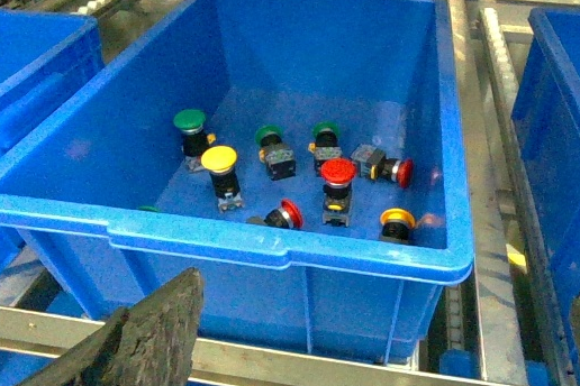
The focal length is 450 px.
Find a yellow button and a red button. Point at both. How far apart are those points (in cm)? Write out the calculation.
Yellow button: pixel (219, 161), depth ≈ 50.9 cm
Red button: pixel (336, 174), depth ≈ 50.9 cm
Offset across the image ≈ 13.3 cm
Depth offset = 50.9 - 50.9 = 0.0 cm
Distance = sqrt(offset across the image^2 + depth offset^2) = sqrt(13.3^2 + 0.0^2) = 13.3 cm
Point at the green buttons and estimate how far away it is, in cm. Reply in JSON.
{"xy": [189, 120], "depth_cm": 55.3}
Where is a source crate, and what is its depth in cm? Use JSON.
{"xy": [290, 250], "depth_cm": 28.3}
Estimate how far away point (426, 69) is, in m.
0.60
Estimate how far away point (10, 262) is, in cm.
44.7
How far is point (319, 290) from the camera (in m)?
0.34
